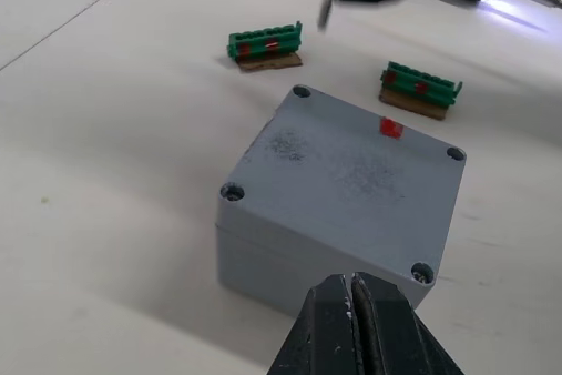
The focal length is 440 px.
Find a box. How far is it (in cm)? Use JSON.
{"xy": [285, 271], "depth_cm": 14.9}
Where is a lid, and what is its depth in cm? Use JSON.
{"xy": [347, 179], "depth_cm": 14.7}
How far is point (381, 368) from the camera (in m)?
0.063
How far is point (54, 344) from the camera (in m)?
0.146
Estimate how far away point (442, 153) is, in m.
0.165
